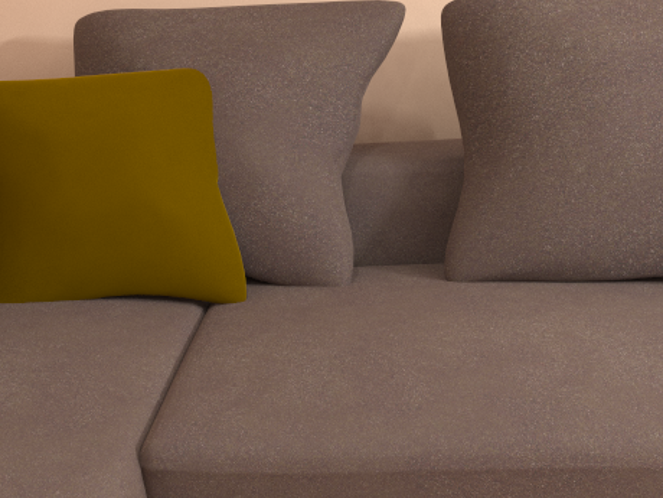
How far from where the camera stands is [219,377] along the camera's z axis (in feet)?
6.90

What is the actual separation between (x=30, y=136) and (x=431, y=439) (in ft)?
3.70

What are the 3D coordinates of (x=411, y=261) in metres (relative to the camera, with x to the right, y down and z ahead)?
(0.17, 0.03, 2.79)

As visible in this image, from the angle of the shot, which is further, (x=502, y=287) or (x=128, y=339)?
(x=502, y=287)

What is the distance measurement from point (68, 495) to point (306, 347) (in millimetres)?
603

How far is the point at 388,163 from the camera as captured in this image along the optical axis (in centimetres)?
275

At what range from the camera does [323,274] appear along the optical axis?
2.59m

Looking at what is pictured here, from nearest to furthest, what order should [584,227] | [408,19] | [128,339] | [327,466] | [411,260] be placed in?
1. [327,466]
2. [128,339]
3. [584,227]
4. [411,260]
5. [408,19]

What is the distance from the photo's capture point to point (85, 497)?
1.70 metres

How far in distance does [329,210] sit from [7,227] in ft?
2.13

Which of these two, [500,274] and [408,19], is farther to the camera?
[408,19]

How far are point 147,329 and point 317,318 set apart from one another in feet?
1.04

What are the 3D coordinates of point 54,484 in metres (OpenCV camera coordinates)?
(-0.38, 0.32, 1.73)

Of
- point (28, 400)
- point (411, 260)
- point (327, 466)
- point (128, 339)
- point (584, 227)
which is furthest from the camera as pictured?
point (411, 260)

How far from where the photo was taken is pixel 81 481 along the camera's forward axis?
1.74 m

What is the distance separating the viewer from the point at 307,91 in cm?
267

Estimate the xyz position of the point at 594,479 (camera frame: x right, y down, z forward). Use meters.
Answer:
(0.37, 0.33, 1.82)

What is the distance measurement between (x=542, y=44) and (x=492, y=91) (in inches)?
5.2

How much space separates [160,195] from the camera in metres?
2.51

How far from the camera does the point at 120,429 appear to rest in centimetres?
192

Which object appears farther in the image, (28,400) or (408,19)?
(408,19)

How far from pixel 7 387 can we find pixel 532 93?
1158mm

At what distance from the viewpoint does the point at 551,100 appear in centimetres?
251
